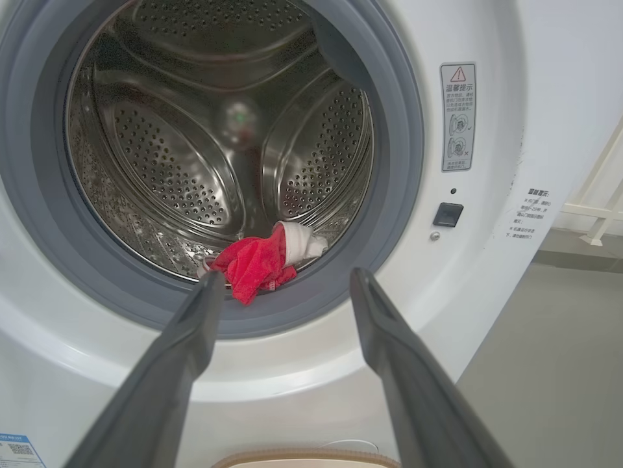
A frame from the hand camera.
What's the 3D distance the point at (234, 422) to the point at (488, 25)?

around 449 millimetres

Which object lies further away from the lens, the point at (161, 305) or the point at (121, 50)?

the point at (121, 50)

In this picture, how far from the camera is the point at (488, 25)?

around 223 millimetres

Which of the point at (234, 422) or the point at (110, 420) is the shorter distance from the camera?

the point at (110, 420)

